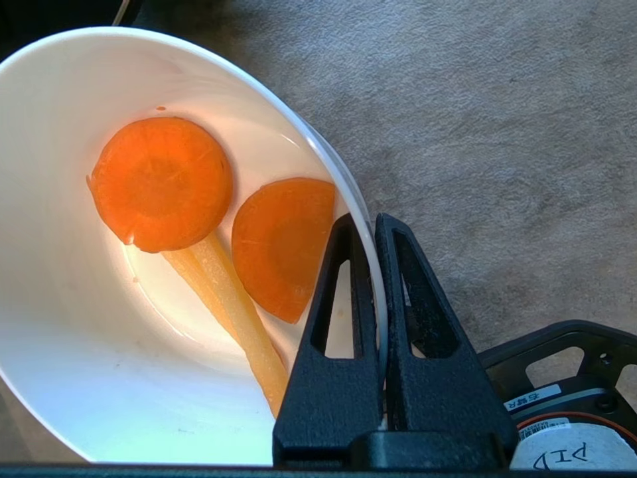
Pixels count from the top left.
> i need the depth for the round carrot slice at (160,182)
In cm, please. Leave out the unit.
13.5
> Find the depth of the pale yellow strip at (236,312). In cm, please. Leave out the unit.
14.0
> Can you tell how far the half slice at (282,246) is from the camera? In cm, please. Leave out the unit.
13.5
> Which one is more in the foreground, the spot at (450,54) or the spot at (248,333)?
spot at (248,333)
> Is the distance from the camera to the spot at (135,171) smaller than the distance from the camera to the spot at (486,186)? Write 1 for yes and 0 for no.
1
